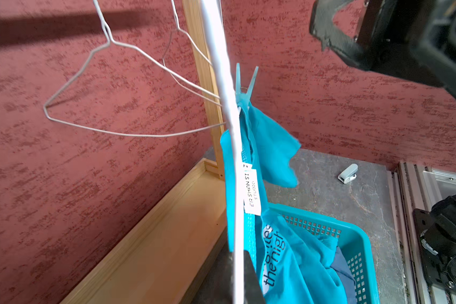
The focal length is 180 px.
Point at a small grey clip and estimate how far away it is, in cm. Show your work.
Location: (348, 172)
Endpoints: (341, 181), (357, 167)
Size in the image = √((357 - 341)² + (181 - 167)²) = 21 px
Actual size ≈ 6.9 cm
Depth = focal length × actual size / size in the image = 180 × 6.9 / 21 = 59.1 cm
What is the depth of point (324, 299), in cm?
24.9
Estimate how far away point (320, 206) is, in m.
0.565
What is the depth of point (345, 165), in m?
0.688
